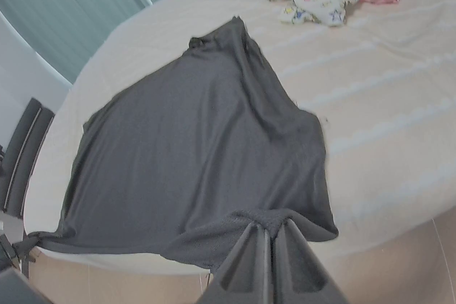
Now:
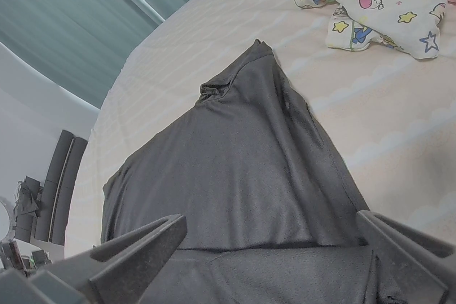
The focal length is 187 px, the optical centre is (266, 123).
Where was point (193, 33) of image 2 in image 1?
[183, 12]
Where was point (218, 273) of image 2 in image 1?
[184, 145]
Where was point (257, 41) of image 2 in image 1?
[234, 17]
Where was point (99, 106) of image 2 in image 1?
[70, 80]
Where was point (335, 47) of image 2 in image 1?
[283, 21]
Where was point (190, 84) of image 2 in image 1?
[178, 44]
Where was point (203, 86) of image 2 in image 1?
[192, 38]
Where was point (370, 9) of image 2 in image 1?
[308, 0]
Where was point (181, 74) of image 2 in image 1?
[170, 39]
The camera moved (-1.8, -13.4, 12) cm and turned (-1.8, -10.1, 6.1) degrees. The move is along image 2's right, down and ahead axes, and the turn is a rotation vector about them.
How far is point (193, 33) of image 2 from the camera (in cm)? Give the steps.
Match in image 1: (183, 12)
Lens distortion: too large to triangulate
Depth by eye ≈ 57.8 cm
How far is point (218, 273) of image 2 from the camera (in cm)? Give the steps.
Match in image 1: (184, 145)
Lens distortion: too large to triangulate
Depth by eye ≈ 17.5 cm
